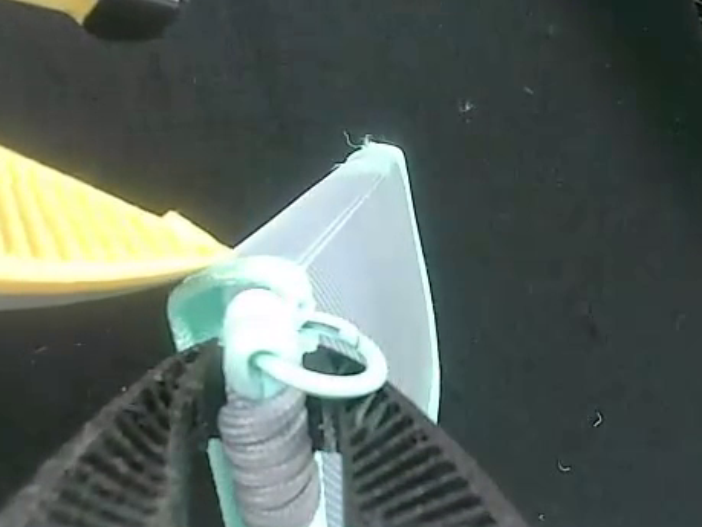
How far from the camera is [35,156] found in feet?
0.96

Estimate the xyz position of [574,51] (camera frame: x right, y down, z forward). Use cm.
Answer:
(13.1, -12.6, 42.3)

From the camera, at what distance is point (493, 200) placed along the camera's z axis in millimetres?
385

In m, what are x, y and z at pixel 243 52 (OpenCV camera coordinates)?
(-0.052, -0.103, 0.339)

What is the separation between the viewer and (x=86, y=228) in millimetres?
110

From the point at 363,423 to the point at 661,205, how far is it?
37.6cm

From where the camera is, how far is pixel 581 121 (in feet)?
1.37

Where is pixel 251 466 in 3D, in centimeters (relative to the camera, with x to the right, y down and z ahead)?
(-1.8, 3.6, 12.2)

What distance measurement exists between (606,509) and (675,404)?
7.7cm

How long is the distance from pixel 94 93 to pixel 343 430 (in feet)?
0.82

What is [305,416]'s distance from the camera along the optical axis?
124 mm

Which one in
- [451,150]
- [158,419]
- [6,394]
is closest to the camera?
[158,419]

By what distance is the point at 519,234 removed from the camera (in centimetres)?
38.8

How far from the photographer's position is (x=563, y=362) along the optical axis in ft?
1.27

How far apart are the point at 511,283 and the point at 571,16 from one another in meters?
0.17

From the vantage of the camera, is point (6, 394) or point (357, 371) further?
point (6, 394)

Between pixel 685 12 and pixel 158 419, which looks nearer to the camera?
pixel 158 419

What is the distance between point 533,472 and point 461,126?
7.43 inches

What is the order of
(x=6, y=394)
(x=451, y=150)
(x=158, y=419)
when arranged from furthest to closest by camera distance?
(x=451, y=150)
(x=6, y=394)
(x=158, y=419)

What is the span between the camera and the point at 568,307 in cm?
39.4

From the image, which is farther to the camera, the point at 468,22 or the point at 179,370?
the point at 468,22

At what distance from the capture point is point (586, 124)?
418 millimetres

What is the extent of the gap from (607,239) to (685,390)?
0.329 ft
